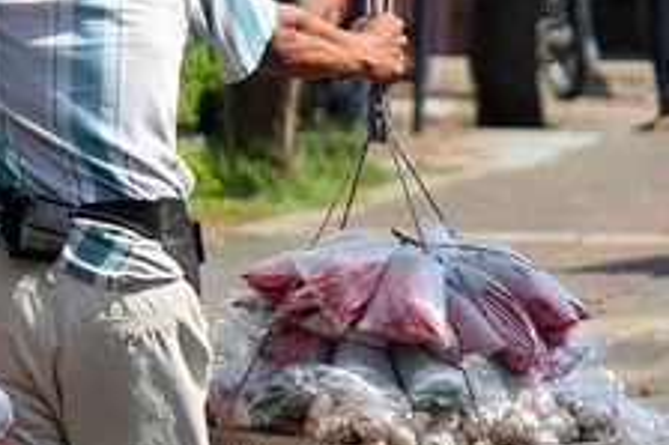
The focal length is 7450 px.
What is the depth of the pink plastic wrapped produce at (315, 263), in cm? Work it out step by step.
Edges: (252, 290), (385, 238)
True size: about 23.8 cm
Size in the image = sqrt((385 - 252)^2 + (290 - 238)^2) = 143 px
Depth = focal length * true size / size in the image = 7450 * 23.8 / 143 = 1239.9 cm
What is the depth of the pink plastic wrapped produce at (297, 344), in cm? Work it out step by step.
Edges: (261, 346), (334, 346)
True size: about 12.1 cm
Size in the image = 334 - 261 = 73 px
Depth = focal length * true size / size in the image = 7450 * 12.1 / 73 = 1234.9 cm
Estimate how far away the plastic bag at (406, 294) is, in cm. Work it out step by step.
Edges: (406, 244), (406, 346)
True size: about 16.3 cm
Size in the image = 346 - 244 = 102 px
Depth = focal length * true size / size in the image = 7450 * 16.3 / 102 = 1190.5 cm
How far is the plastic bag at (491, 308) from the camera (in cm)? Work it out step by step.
Edges: (448, 259), (529, 373)
True size: about 22.7 cm
Size in the image = sqrt((529 - 448)^2 + (373 - 259)^2) = 140 px
Depth = focal length * true size / size in the image = 7450 * 22.7 / 140 = 1208.0 cm
